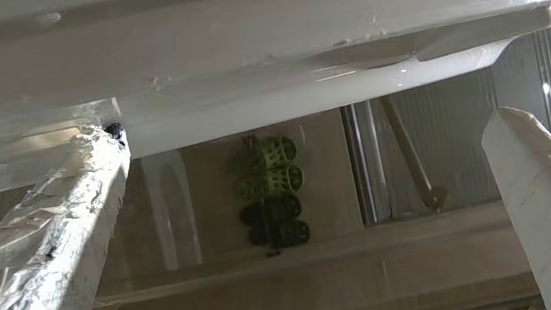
So how far away from us is pixel x=230, y=200 in this picture in meters? Format: JSON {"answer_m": 1.76}
i need the depth for pixel x=378, y=216
(in meters) Format: JSON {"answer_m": 1.78}
Depth to pixel x=272, y=188, please. (in meters) Format: JSON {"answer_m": 1.76}
Give the depth of pixel x=232, y=244 relative to the camera. (in meters) Format: JSON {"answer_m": 1.77}
I need the actual distance from pixel x=232, y=244 to pixel x=378, y=216, not the on-screen one. (in meters) Format: JSON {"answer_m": 0.56}
Q: distance between pixel x=230, y=200 and pixel x=272, y=188 in meters? Format: JSON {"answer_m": 0.17}
